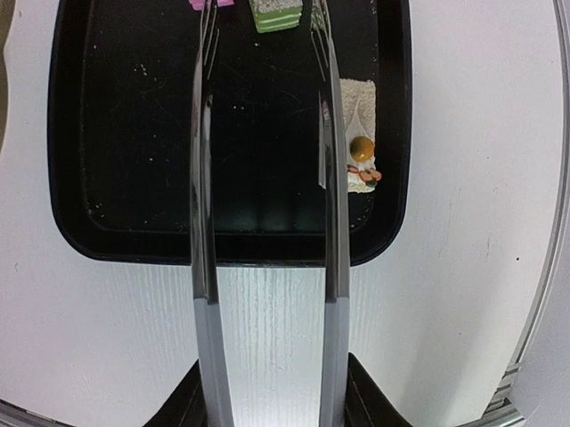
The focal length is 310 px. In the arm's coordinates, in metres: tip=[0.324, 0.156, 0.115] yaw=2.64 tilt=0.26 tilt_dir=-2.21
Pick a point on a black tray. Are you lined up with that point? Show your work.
Black tray: at (123, 58)
Going straight down, the gripper lands at: (270, 264)
Error right in the image ~ -0.102 m
Error up in the image ~ 0.142 m
Image right, in the arm's axes = (cos(yaw), sin(yaw)) = (cos(2.64), sin(2.64)) = (-0.877, 0.481)
Image up, in the arm's axes = (-sin(yaw), cos(yaw)) = (-0.481, -0.877)
Move = error right * image right + error up * image up = -0.102 * (-0.877, 0.481) + 0.142 * (-0.481, -0.877) = (0.021, -0.174) m
Target = tip + move = (0.324, 0.156) + (0.021, -0.174) = (0.345, -0.018) m
Distance to move = sqrt(0.021**2 + (-0.174)**2) = 0.175 m
Lined up (within 0.02 m)? 0.175 >= 0.02, so no
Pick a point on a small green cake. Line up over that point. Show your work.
Small green cake: at (273, 15)
Going straight down, the gripper lands at: (270, 264)
Error right in the image ~ 0.003 m
Error up in the image ~ 0.151 m
Image right, in the arm's axes = (cos(yaw), sin(yaw)) = (cos(2.64), sin(2.64)) = (-0.877, 0.481)
Image up, in the arm's axes = (-sin(yaw), cos(yaw)) = (-0.481, -0.877)
Move = error right * image right + error up * image up = 0.003 * (-0.877, 0.481) + 0.151 * (-0.481, -0.877) = (-0.075, -0.131) m
Target = tip + move = (0.324, 0.156) + (-0.075, -0.131) = (0.249, 0.025) m
Distance to move = sqrt((-0.075)**2 + (-0.131)**2) = 0.151 m
Lined up already (within 0.02 m)? 0.151 >= 0.02, so no
